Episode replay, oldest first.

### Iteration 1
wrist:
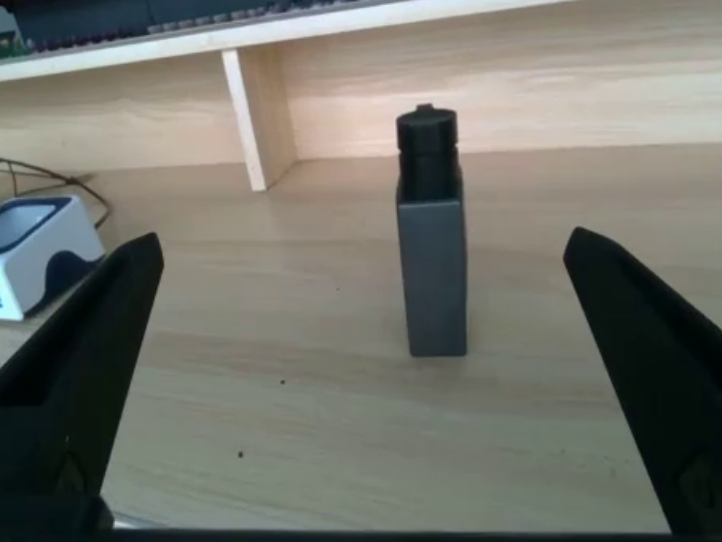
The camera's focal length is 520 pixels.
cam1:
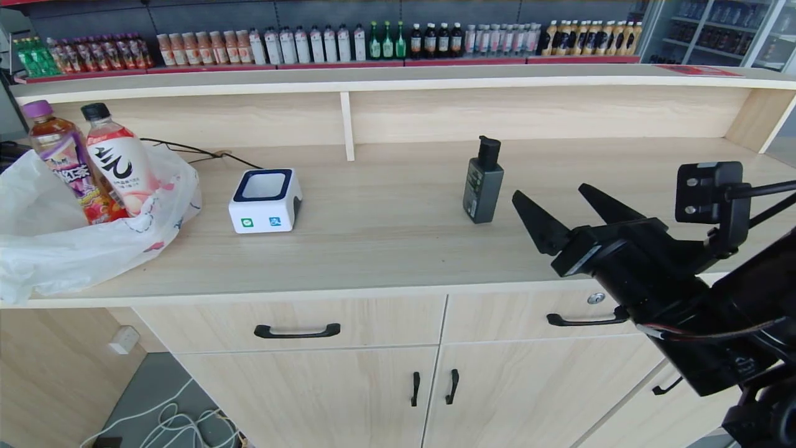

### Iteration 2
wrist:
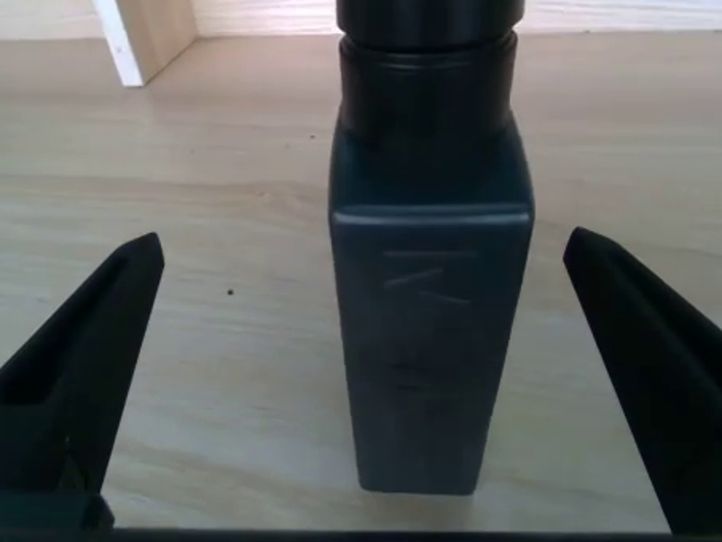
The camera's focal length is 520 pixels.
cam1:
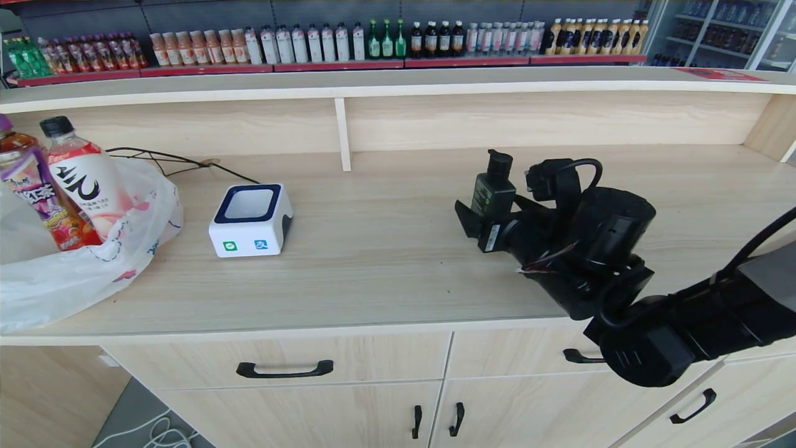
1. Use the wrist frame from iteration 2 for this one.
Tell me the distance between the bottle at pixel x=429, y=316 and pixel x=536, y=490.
8.6 cm.
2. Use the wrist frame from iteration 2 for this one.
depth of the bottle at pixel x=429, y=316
9.4 cm.
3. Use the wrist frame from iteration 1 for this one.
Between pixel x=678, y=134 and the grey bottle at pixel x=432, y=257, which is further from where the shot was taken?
Pixel x=678, y=134.
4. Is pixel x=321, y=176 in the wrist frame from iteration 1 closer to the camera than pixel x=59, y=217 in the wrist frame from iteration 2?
No.
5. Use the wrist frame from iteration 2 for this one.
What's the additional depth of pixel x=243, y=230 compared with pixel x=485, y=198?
16.0 cm.
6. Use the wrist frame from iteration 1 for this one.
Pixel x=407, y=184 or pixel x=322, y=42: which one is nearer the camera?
Pixel x=407, y=184.
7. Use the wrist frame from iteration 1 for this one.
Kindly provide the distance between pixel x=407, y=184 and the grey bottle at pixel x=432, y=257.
4.0 cm.
